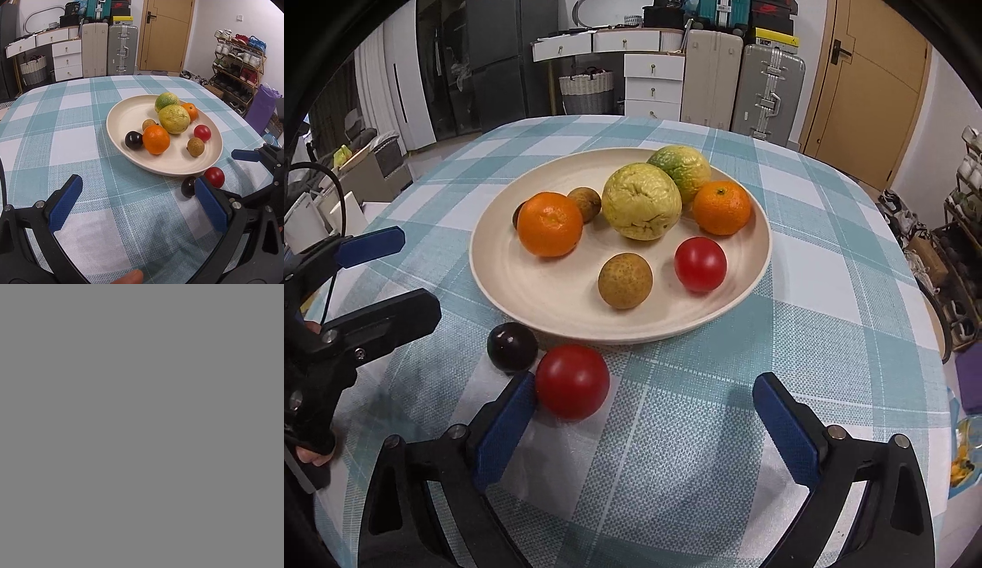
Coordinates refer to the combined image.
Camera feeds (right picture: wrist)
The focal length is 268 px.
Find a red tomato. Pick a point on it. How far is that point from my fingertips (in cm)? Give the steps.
Where the fingertips would meet: at (647, 376), depth ≈ 12.9 cm
Red tomato: at (700, 264), depth ≈ 13.3 cm
Ahead = object depth − fingertip depth = 13.3 − 12.9 = 0.4 cm
Right of the fingertips ≈ 2.7 cm
Down from the fingertips ≈ -5.6 cm
Distance = √(ahead² + right² + down²) = √(0.4² + 2.7² + (-5.6)²) = 6.2 cm
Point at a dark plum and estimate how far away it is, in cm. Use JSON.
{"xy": [511, 347], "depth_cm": 10.9}
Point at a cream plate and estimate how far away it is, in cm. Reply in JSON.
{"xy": [677, 313], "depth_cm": 14.0}
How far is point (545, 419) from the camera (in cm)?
10.9
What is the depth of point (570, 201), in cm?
14.9
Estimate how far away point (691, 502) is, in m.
0.089
